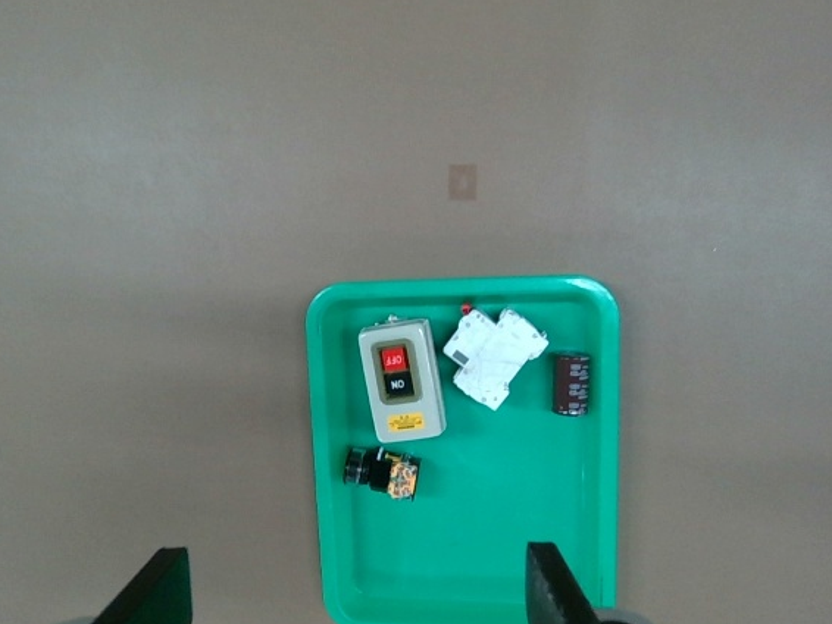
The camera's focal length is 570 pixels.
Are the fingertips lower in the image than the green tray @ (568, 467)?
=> yes
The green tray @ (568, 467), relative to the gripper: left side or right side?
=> right
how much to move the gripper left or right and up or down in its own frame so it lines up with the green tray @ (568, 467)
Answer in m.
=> 0.161 to the right and 0.079 down
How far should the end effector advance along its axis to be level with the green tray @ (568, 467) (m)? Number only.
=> 0.334
